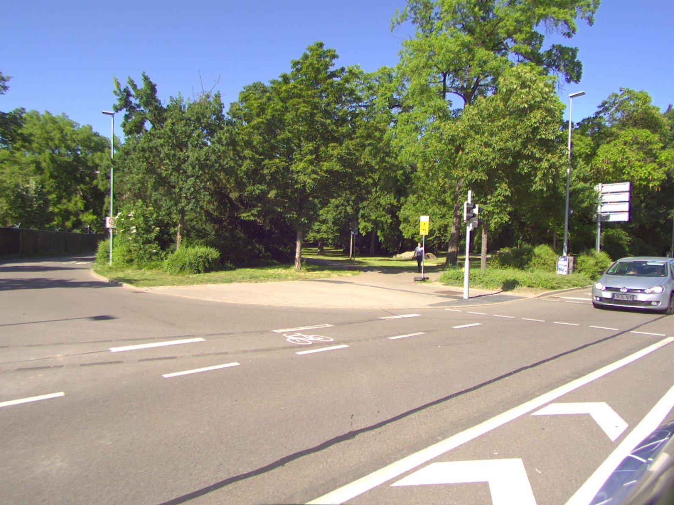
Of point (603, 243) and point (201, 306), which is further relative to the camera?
point (603, 243)

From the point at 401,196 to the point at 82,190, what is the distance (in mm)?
42310

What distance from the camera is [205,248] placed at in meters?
21.2

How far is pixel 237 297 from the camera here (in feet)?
40.9

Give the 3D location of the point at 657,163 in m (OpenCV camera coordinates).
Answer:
(20.10, -5.40, 27.93)

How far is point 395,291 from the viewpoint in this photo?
14966mm

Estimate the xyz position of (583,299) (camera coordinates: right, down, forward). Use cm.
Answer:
(808, 147, 1447)

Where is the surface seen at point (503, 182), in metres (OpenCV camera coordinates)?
(7.27, -2.99, 18.95)

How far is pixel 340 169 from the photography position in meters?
20.6

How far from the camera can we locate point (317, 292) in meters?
13.9

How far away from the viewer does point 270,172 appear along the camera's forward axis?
66.0 ft

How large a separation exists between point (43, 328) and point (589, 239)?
33061mm

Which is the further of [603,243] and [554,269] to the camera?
[603,243]

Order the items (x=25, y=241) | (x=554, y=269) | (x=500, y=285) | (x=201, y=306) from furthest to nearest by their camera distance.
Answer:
(x=25, y=241) → (x=554, y=269) → (x=500, y=285) → (x=201, y=306)

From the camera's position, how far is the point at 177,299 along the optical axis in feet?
38.8

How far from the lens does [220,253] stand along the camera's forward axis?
22.2 m

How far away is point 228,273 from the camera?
19.5 metres

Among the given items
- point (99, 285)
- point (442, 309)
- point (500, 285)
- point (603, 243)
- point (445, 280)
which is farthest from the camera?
point (603, 243)

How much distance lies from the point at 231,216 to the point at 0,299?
17158 millimetres

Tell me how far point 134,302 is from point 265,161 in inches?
414

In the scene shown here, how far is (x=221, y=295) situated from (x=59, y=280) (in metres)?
8.50

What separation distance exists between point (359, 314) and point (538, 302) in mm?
6498

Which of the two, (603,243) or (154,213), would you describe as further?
(603,243)
